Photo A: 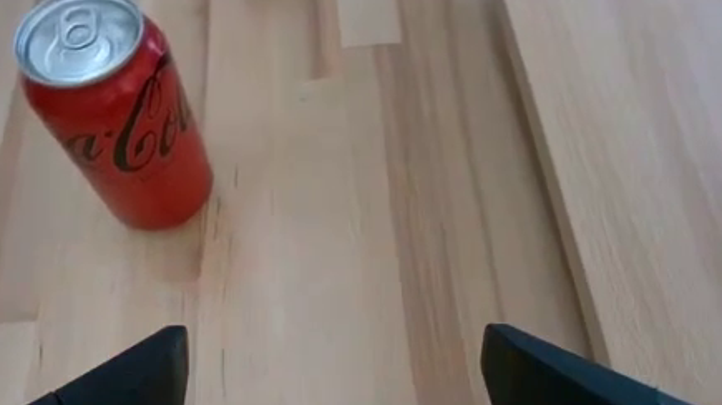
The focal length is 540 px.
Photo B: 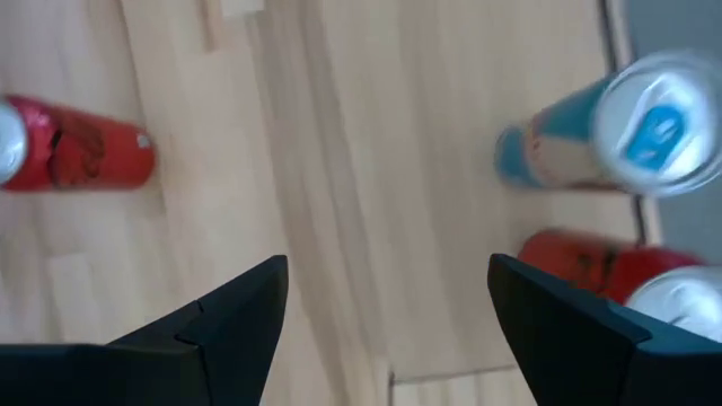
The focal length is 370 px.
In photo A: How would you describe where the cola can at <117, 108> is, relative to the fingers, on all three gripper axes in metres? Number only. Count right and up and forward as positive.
[-0.082, 0.033, 0.132]
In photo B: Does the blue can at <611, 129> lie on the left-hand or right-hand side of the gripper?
right
